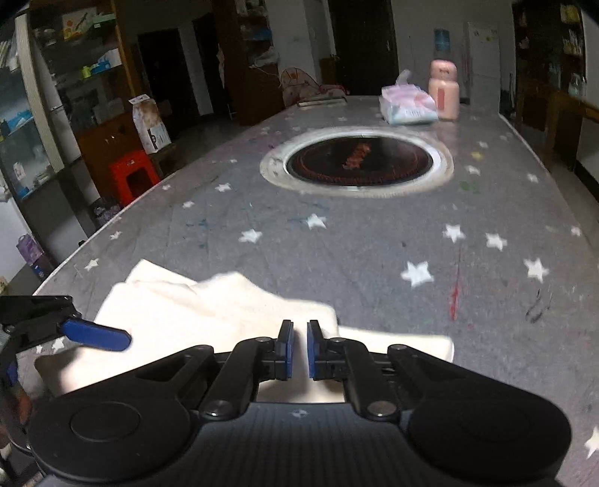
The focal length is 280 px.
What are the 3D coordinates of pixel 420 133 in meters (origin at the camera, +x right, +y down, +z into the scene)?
(0.241, -0.248, 0.474)

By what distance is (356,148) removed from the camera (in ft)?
1.470

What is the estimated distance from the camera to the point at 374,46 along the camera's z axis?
11.042ft

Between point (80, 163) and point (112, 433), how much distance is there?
2.074m

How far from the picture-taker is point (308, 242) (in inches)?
10.31

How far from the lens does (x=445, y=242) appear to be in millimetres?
232

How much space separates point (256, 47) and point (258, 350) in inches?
165.21

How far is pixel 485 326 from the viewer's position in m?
0.161

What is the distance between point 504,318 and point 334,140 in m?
0.436

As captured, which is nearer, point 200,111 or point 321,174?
point 321,174

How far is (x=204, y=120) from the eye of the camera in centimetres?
420.2

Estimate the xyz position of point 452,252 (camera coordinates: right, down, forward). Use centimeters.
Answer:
(13.6, -0.6, 22.1)

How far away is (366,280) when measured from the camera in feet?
0.703

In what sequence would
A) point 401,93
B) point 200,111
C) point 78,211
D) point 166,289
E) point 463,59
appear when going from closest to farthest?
1. point 166,289
2. point 401,93
3. point 78,211
4. point 463,59
5. point 200,111

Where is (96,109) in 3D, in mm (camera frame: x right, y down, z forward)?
(-1619, -1195, 1536)

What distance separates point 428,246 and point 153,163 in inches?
82.21

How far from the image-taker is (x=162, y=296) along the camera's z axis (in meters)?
0.206

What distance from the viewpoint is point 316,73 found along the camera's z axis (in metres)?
3.401

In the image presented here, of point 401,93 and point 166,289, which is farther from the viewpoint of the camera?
point 401,93

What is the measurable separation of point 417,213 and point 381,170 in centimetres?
12.5

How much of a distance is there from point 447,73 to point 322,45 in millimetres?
4069

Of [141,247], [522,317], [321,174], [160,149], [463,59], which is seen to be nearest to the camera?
[522,317]

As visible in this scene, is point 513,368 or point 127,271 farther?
point 127,271
